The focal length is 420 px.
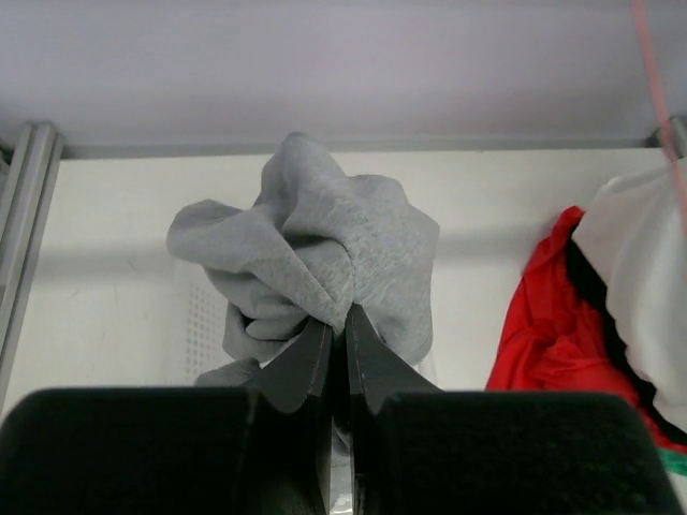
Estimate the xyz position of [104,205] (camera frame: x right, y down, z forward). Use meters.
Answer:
(-0.345, -0.084, 0.596)

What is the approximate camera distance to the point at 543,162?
686mm

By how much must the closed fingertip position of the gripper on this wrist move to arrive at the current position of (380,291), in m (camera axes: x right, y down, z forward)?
(0.013, -0.008, -0.004)

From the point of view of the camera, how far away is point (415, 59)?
547mm

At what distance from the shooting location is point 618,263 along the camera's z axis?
0.459 m

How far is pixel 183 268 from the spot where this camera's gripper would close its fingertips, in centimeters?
35.5

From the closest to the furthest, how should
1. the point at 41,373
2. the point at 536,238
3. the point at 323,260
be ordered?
the point at 323,260
the point at 41,373
the point at 536,238

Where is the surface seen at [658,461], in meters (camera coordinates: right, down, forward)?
(0.023, 0.015, 0.031)

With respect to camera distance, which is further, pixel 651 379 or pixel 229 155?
pixel 229 155

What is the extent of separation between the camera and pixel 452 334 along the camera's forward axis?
1.839 ft

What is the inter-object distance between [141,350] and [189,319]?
0.406 ft

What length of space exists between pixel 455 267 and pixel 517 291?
0.302 ft

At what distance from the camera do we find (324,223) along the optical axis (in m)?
0.145

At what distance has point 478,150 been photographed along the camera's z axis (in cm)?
68.8

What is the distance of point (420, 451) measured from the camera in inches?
1.25

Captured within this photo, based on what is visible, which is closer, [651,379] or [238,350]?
[238,350]

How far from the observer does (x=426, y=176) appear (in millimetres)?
658

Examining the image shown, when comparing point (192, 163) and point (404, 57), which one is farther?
point (192, 163)

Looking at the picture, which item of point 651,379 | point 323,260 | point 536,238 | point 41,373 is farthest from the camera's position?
point 536,238

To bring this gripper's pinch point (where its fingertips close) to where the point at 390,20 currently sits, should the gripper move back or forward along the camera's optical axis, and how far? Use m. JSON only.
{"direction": "forward", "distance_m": 0.343}

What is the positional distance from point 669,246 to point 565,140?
0.377m

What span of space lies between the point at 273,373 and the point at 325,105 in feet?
1.899

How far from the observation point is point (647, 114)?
2.242 feet

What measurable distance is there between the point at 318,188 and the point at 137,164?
579 millimetres

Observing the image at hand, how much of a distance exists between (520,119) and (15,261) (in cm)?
74.6

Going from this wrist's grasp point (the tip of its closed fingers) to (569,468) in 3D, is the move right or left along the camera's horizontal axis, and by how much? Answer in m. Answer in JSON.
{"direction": "right", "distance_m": 0.018}

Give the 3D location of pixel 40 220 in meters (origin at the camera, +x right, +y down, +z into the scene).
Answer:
(-0.420, -0.060, 0.571)
